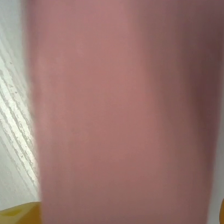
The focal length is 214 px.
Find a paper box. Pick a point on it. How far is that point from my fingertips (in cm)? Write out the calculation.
Where the fingertips would meet: at (130, 207), depth: about 9.4 cm
Paper box: at (128, 106), depth: about 14.3 cm
Forward = object depth - fingertip depth = 14.3 - 9.4 = 4.9 cm
Right of the fingertips: about -0.1 cm
Down from the fingertips: about -4.9 cm
Distance = sqrt(forward^2 + right^2 + down^2) = sqrt(4.9^2 + (-0.1)^2 + (-4.9)^2) = 6.9 cm
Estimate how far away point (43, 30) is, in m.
0.126
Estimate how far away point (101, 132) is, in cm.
14.6
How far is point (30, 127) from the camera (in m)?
0.142
